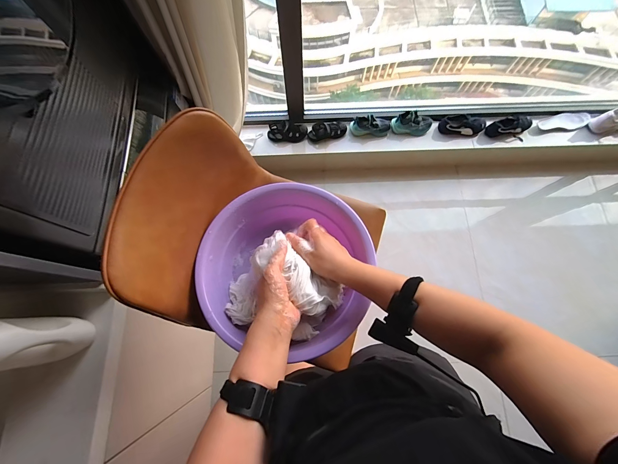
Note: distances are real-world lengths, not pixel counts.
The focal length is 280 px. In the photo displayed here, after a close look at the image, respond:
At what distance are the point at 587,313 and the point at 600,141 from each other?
0.89 m

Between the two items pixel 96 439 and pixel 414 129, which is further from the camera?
pixel 414 129

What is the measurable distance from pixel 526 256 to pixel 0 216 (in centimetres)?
187.1

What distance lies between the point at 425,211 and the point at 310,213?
1.01 m

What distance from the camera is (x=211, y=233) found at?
0.54 meters

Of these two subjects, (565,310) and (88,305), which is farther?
(565,310)

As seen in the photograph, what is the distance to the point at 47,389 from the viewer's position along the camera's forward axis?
1.864 feet

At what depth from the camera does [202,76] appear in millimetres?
856

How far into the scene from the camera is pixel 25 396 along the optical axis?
1.784ft

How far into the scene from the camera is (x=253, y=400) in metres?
0.33

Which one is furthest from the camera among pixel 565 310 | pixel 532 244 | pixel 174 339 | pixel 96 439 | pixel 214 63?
pixel 532 244

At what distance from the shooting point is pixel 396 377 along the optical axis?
16.58 inches

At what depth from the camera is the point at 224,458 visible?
0.30 meters

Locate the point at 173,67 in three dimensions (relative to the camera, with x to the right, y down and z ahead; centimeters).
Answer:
(-38.3, -46.4, 79.1)

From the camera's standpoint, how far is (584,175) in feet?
5.43

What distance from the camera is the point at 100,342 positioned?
0.58 metres

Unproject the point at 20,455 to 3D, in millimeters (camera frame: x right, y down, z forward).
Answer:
(-546, 422, 527)

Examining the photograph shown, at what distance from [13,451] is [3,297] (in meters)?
0.29

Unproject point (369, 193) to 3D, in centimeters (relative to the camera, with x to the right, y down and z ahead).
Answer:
(31.5, -20.1, 146.8)

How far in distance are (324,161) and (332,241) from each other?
1.09m

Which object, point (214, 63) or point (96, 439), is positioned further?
point (214, 63)

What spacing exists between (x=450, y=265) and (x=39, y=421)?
147.6 centimetres

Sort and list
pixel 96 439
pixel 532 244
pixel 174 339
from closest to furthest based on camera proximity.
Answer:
pixel 96 439, pixel 174 339, pixel 532 244
